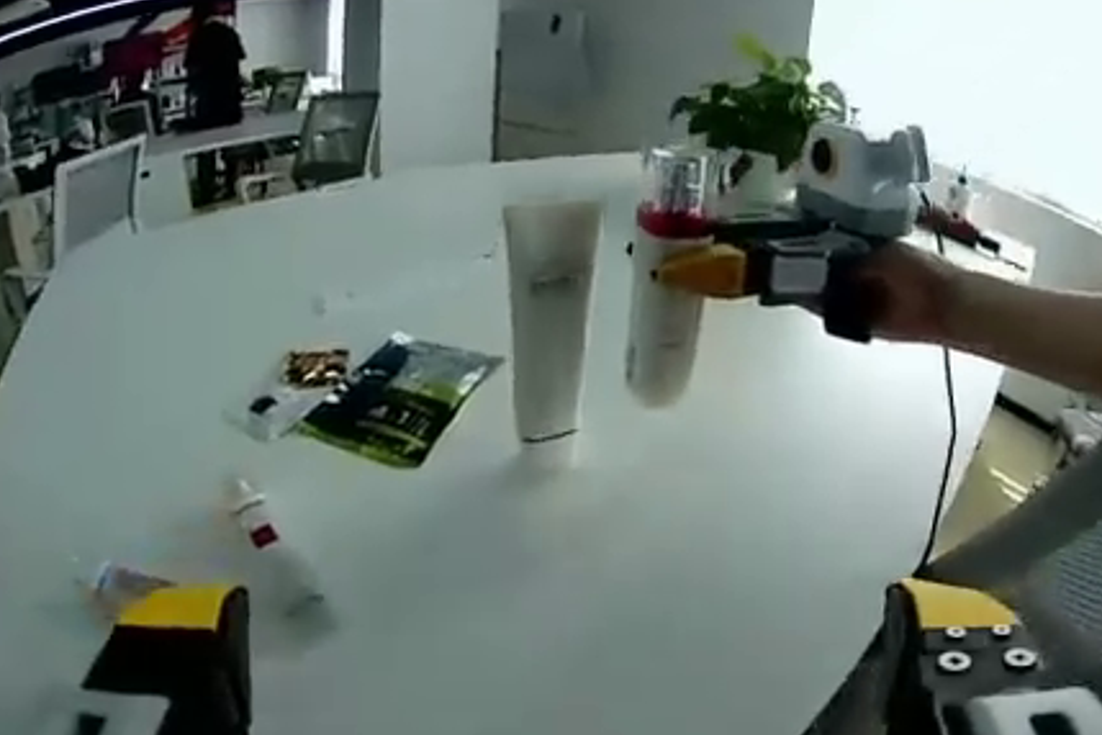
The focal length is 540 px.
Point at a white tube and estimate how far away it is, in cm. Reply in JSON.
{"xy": [548, 242], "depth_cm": 29.1}
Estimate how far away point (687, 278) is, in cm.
27.9
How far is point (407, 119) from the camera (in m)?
2.68
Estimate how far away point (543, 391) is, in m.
0.33
